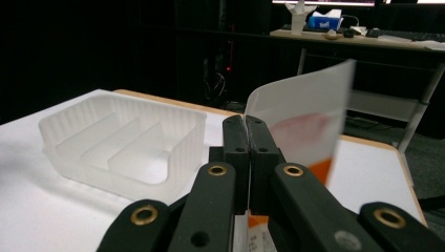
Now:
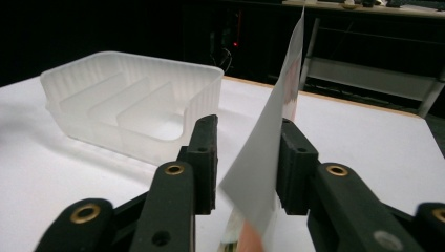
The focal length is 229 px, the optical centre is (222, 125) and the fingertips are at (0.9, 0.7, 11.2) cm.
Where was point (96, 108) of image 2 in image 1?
[89, 152]
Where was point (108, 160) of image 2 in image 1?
[99, 200]
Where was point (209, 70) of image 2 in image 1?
[196, 113]
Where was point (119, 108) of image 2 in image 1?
[111, 150]
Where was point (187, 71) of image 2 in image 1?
[175, 113]
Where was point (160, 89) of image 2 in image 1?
[150, 130]
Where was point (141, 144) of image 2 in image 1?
[129, 186]
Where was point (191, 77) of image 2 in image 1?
[179, 118]
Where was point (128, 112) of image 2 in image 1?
[119, 155]
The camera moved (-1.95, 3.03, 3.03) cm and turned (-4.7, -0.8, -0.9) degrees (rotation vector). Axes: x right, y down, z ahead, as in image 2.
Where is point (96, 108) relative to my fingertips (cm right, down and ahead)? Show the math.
Same point in image 1: (89, 152)
Lens distortion: small
With the camera's turn undone = (89, 152) rotated by (4.7, 0.8, 0.9) degrees = (94, 131)
Disparity in y = 131 - 108 = 23 px
Pixels from centre = 131 - 125 = 6 px
Depth = (focal length * move down - pixels from centre * move ahead) / disparity = (229 * 3.03 - 6 * 3.03) / 23 = (693.87 - 18.18) / 23 = 675.69 / 23 = 29.4 cm
Right of the camera = (x - centre x) * depth / focal length = (96 - 222) * 29.4 / 229 = -16.2 cm
Down from the camera = (y - centre y) * depth / focal length = (108 - 125) * 29.4 / 229 = -2.2 cm
From the fingertips = (right, down, depth) - fingertips = (-16.2, -2.2, 29.4) - (0.9, 0.7, 11.2) = (-17.1, -2.9, 18.2) cm
Between the fingers? no
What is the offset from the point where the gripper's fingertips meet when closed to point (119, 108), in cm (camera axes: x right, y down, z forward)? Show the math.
Same point in image 1: (111, 150)
Lens distortion: small
With the camera's turn undone = (111, 150) rotated by (4.7, 0.8, 0.9) degrees = (115, 129)
Disparity in y = 129 - 108 = 21 px
Pixels from centre = 129 - 125 = 4 px
Depth = (focal length * move down - pixels from centre * move ahead) / disparity = (229 * 3.03 - 4 * 3.03) / 21 = (693.87 - 12.12) / 21 = 681.75 / 21 = 32.5 cm
Right of the camera = (x - centre x) * depth / focal length = (119 - 222) * 32.5 / 229 = -14.6 cm
Down from the camera = (y - centre y) * depth / focal length = (108 - 125) * 32.5 / 229 = -2.4 cm
From the fingertips = (right, down, depth) - fingertips = (-14.6, -2.4, 32.5) - (0.9, 0.7, 11.2) = (-15.5, -3.1, 21.3) cm
Between the fingers? no
